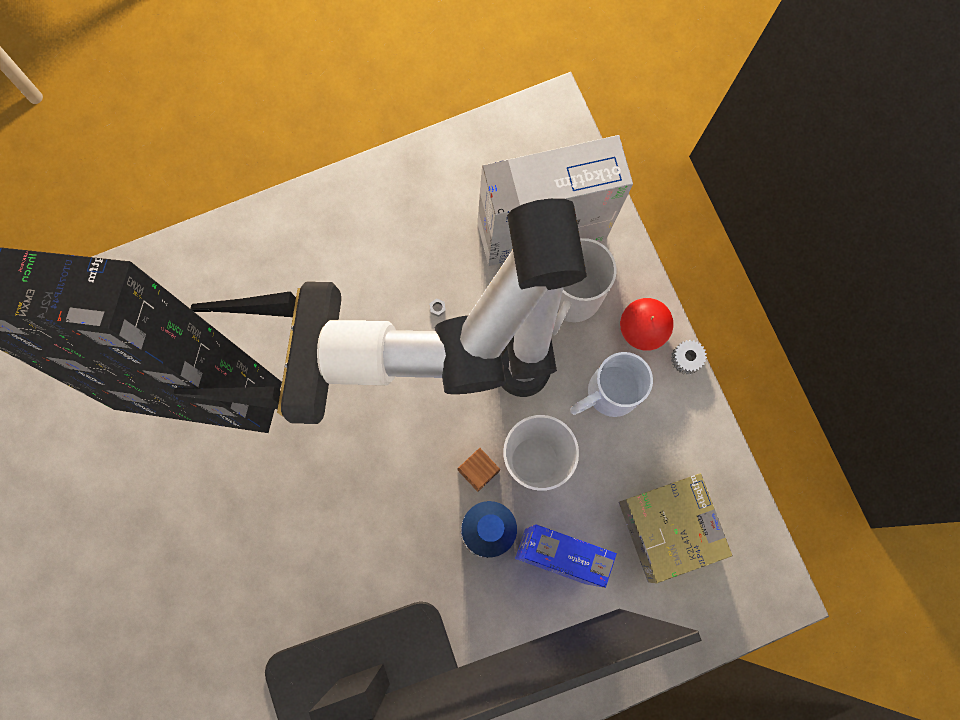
Question: Depth of the point at (x=126, y=352) from the viewer?
Answer: Approx. 32.6 inches.

Question: Which object, the box at (x=566, y=556) or the point at (x=619, y=504), has more distance to the camera?
Answer: The point at (x=619, y=504).

Question: Given 20 inches, is the point at (x=561, y=312) nearer the camera than that? (yes/no)
Answer: No.

Question: depth check: the point at (x=419, y=719) vs the point at (x=637, y=343), which is farther
Answer: The point at (x=637, y=343).

